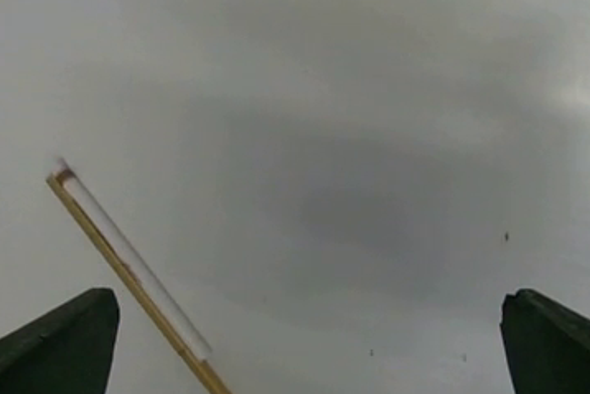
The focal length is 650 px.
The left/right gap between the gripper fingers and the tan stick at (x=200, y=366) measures 5.7 cm left.
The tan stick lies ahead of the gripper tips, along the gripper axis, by 7.3 cm.
